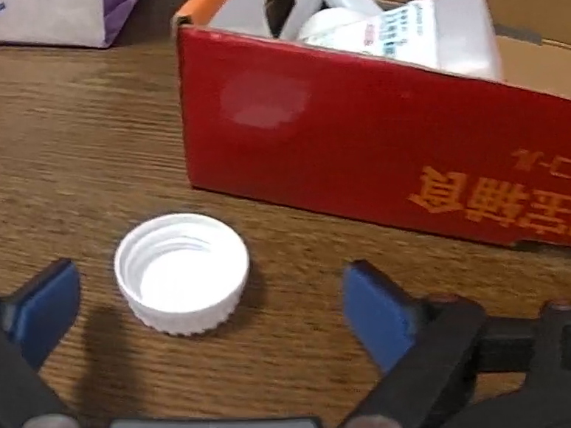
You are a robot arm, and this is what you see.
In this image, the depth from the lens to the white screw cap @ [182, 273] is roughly 17.2 centimetres.
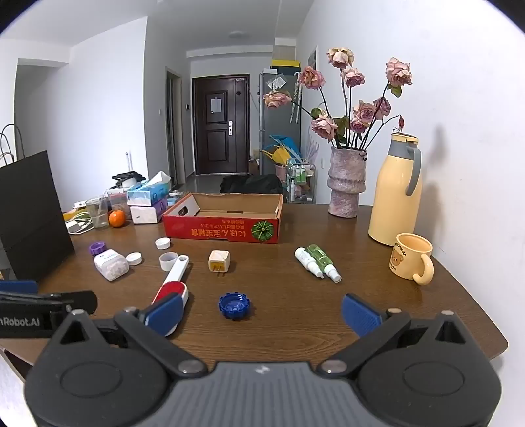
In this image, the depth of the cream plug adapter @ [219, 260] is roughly 52.5 centimetres.
